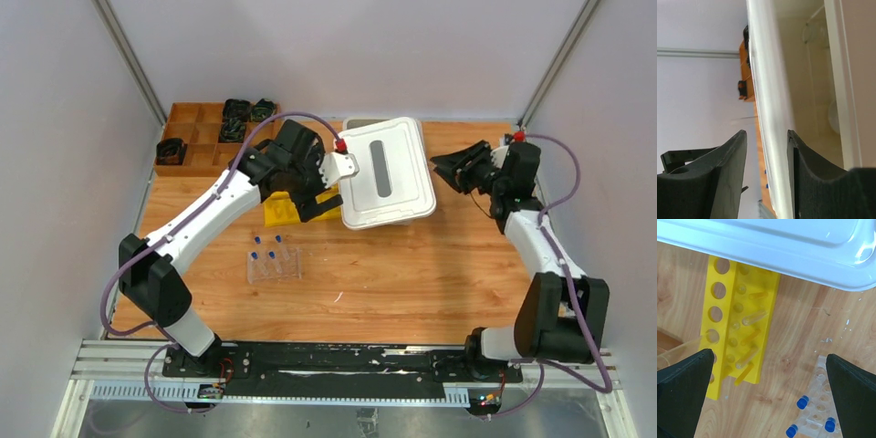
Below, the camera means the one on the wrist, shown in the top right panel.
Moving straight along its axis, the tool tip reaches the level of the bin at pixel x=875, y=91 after 6.2 cm.
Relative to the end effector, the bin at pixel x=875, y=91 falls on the right.
